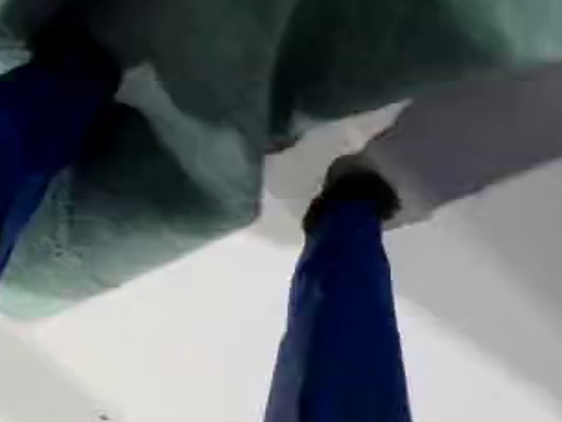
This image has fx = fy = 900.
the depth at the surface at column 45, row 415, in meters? 0.228 meters
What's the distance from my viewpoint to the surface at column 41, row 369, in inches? 8.5 inches
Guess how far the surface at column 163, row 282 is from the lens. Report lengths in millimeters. 182 millimeters
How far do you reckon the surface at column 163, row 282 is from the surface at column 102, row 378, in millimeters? 41 millimeters
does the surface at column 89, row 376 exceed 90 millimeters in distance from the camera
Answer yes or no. Yes
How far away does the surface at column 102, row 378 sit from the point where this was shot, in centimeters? 21.0 centimeters
